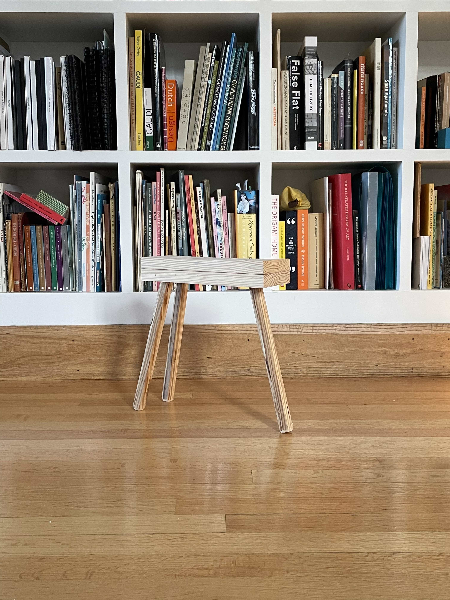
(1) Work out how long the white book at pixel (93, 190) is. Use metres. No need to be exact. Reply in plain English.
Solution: At full length, the white book at pixel (93, 190) measures close to 0.3 m.
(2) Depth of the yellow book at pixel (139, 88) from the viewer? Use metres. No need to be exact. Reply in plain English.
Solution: From where the picture was taken, the yellow book at pixel (139, 88) is about 1.8 m away.
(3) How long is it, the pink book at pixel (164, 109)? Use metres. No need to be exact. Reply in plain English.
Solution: At its longest, the pink book at pixel (164, 109) measures roughly 0.2 m.
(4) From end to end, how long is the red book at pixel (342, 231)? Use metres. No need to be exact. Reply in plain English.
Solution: The physical length of the red book at pixel (342, 231) comes to roughly 0.3 m.
